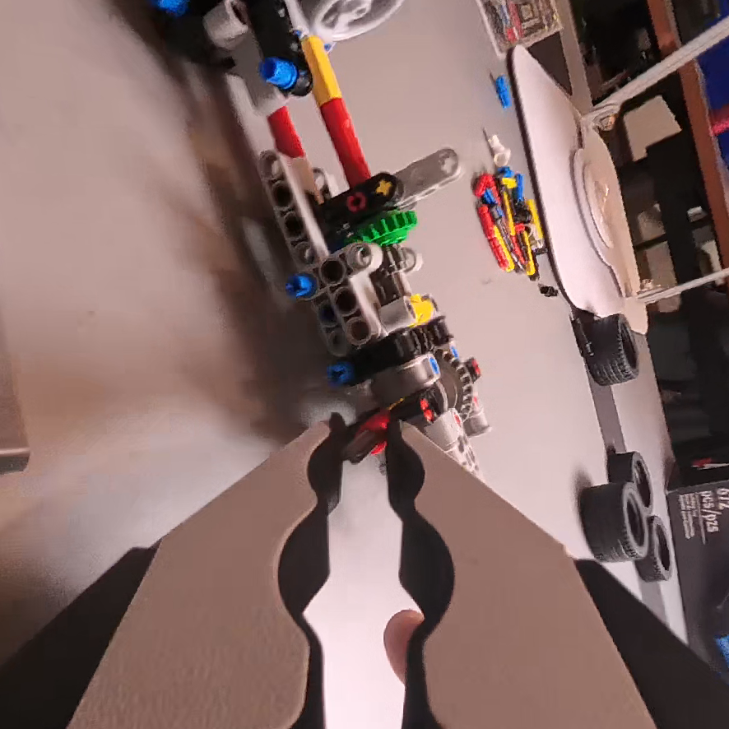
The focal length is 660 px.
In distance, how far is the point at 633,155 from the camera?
10.200 feet

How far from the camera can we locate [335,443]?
124 mm

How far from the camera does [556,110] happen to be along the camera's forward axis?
0.49m

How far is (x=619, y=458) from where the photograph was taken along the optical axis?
1.342 ft

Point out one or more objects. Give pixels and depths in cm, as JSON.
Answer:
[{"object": "chassis", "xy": [353, 243], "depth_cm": 17.4}]

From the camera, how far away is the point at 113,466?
136mm
